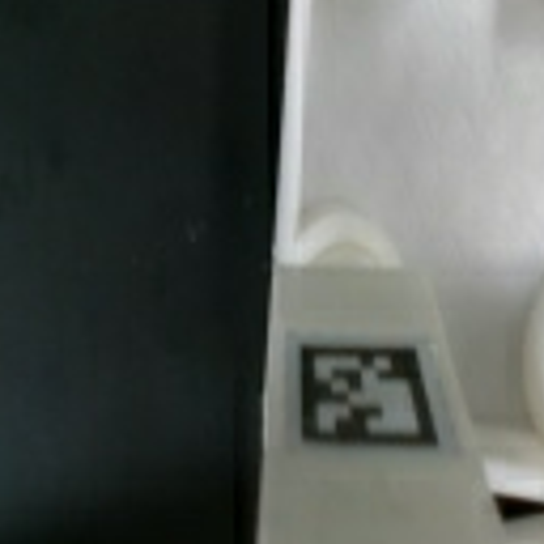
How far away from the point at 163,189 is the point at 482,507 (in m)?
0.113

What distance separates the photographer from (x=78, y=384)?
180 mm

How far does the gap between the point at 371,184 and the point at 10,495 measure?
0.106 meters

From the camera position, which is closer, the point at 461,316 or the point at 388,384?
the point at 388,384

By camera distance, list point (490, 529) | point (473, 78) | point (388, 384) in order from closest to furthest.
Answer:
point (490, 529) → point (388, 384) → point (473, 78)

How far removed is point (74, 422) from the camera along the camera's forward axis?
7.09 inches

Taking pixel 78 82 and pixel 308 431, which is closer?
pixel 308 431

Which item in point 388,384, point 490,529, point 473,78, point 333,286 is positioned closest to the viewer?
point 490,529

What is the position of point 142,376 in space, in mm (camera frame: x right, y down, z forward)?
(-34, 16, 180)

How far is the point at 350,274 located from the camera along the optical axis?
0.129 metres

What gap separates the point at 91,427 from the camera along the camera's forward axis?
18.0 cm

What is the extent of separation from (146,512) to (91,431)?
0.019 meters

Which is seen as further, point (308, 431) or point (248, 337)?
point (248, 337)

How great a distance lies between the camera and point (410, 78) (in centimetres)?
17.4

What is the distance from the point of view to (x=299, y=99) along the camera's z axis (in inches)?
5.81

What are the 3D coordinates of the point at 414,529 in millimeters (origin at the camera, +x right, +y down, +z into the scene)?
(17, 18, 81)

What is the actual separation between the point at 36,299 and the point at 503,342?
124 mm

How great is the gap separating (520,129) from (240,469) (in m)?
0.091

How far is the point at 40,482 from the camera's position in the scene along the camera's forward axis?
18.1 centimetres

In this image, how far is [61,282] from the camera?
178mm

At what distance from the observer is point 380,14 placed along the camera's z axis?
0.566 feet

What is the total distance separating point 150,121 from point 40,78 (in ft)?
0.092

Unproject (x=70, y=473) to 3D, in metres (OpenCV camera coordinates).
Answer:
(-0.053, 0.030, 0.181)
